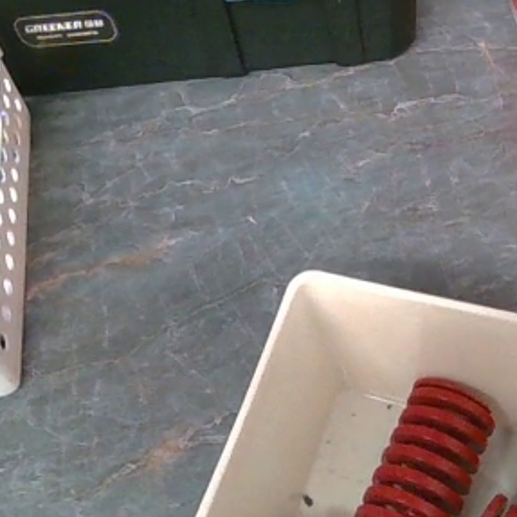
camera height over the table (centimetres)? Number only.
26.7
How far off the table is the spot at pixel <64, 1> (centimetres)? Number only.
7.4
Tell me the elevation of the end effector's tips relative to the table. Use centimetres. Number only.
17.7
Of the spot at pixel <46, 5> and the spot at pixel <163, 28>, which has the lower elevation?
spot at pixel <163, 28>
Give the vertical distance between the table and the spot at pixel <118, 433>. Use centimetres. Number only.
0.0
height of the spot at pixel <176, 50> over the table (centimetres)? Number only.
2.8
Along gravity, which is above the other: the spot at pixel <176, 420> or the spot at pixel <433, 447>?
spot at pixel <433, 447>
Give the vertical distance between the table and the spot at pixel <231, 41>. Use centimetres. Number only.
3.1
